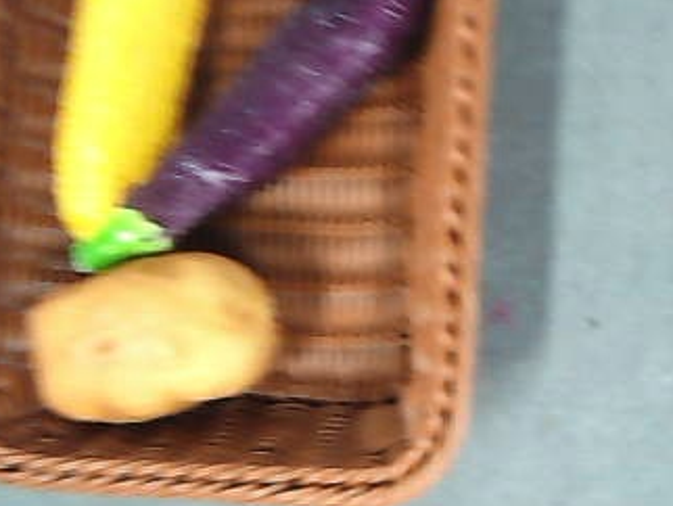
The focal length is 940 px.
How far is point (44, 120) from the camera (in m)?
0.363
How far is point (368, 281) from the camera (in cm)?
37.9
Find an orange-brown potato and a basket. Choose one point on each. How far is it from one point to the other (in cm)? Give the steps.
Orange-brown potato: pixel (153, 335), depth ≈ 32.3 cm
Basket: pixel (439, 193), depth ≈ 32.3 cm
Difference in the image plane ≈ 10.9 cm
Depth difference = 32.3 - 32.3 = 0.0 cm
Total distance = √(difference in the image plane² + depth difference²) = √(10.9² + 0.0²) = 10.9 cm
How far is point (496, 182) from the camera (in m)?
0.381
